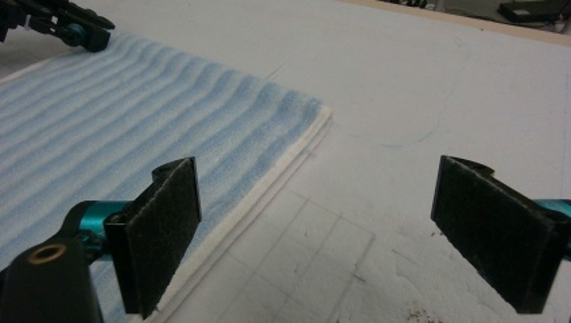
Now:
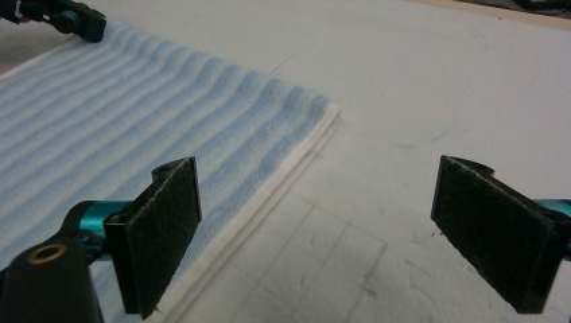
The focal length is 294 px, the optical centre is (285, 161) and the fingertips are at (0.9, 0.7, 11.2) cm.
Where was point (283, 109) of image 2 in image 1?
[278, 111]
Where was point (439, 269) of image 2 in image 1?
[423, 258]
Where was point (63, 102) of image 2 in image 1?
[66, 103]
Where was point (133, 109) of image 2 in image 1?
[134, 110]
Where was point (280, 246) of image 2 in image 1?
[276, 238]
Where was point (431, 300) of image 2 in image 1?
[416, 286]
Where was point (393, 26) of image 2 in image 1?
[383, 35]
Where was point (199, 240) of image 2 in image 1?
[199, 231]
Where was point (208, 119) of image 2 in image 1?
[206, 120]
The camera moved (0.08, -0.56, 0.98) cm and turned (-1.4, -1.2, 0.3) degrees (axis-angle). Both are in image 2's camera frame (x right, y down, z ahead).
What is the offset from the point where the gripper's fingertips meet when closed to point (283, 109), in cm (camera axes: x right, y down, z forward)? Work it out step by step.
Same point in image 1: (278, 111)
Lens distortion: small
Corrected for the turn = (278, 111) rotated by (1.4, 1.2, -0.3) degrees = (284, 104)
Parallax in y = 104 − 109 = -5 px, too small to triangulate
Depth by eye ≈ 20.4 cm
Right of the camera = (x − centre x) × depth ÷ focal length = (283 − 285) × 20.4 ÷ 294 = -0.1 cm
Down from the camera = (y − centre y) × depth ÷ focal length = (109 − 161) × 20.4 ÷ 294 = -3.6 cm
From the fingertips = (right, down, depth) − fingertips = (-0.1, -3.6, 20.4) − (0.9, 0.7, 11.2) = (-1.0, -4.3, 9.2) cm
Would the fingertips close on that exact spot? no
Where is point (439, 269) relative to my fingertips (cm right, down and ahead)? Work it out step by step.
Same point in image 1: (423, 258)
Lens distortion: small
Corrected for the turn = (423, 258) rotated by (1.4, 1.2, -0.3) degrees = (430, 250)
Parallax in y = 250 − 269 = -19 px
Pixels from centre = 250 − 161 = 89 px
Depth = (focal length × move down − pixels from centre × move ahead) ÷ parallax = (294 × (-0.56) − 89 × 0.98) ÷ (-19) = (-164.64 − 87.22) ÷ (-19) = -251.86 ÷ (-19) = 13.3 cm
Right of the camera ≈ 7.1 cm
Down from the camera ≈ 5.0 cm
From the fingertips = (right, down, depth) − fingertips = (7.1, 5.0, 13.3) − (0.9, 0.7, 11.2) = (6.2, 4.3, 2.1) cm
Would the fingertips close on that exact spot? no
